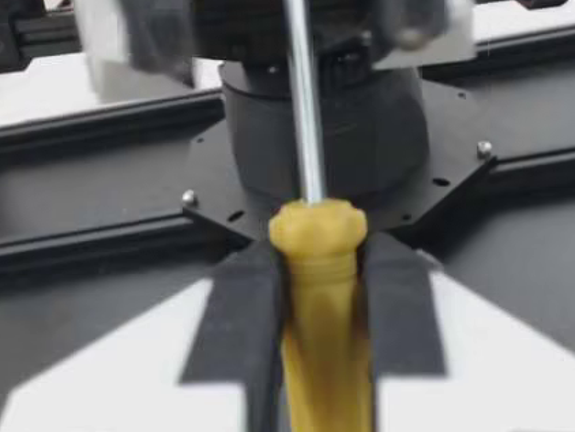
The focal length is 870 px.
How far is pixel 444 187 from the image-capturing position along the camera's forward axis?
0.538m

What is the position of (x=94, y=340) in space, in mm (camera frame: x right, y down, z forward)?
(-114, 73, 512)

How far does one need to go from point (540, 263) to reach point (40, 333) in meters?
0.300

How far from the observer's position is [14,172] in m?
0.703

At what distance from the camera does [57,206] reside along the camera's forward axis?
2.123 feet

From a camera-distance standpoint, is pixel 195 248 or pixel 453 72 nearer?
pixel 195 248

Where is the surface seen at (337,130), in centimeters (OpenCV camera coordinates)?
(3.0, -5.1, 52.0)

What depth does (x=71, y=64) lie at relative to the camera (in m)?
0.759

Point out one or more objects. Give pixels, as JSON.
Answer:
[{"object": "handle", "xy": [322, 375]}]

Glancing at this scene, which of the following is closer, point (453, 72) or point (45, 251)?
point (45, 251)

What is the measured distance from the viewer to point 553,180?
562 mm

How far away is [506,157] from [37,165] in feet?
1.216

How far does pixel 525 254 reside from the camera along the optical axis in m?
0.507

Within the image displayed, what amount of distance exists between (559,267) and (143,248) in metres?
0.266

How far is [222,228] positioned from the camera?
54.6cm

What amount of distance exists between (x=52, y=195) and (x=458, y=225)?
12.18 inches

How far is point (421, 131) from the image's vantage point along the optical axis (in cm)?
55.8
